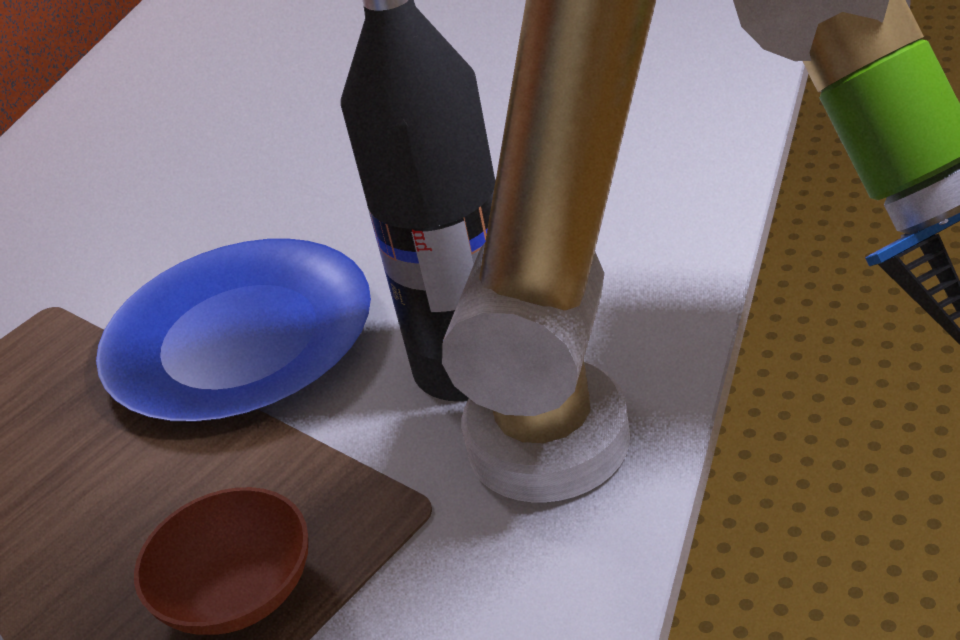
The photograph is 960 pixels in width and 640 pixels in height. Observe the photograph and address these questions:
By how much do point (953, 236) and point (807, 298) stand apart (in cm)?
30.7

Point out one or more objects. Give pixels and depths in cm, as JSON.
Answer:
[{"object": "plate", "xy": [233, 329], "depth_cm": 103.5}]

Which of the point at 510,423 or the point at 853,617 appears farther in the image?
the point at 853,617

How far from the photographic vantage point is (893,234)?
2354 mm

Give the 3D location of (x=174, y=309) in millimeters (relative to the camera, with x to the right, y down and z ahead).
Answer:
(-251, -9, 1064)

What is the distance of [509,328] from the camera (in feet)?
2.498

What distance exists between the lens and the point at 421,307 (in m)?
0.885

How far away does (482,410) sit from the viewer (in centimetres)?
87.3

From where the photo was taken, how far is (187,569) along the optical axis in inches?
33.06

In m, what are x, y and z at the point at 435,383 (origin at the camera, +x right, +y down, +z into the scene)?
(-0.032, 0.046, 0.932)

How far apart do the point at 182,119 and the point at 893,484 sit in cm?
117.0

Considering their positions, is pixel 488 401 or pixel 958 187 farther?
pixel 488 401

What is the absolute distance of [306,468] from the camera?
35.62 inches

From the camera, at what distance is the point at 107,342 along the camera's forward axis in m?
1.029

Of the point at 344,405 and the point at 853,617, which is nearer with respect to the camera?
the point at 344,405

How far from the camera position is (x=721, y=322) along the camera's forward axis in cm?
95.5

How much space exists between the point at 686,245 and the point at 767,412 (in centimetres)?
109.0

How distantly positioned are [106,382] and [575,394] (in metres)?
0.382
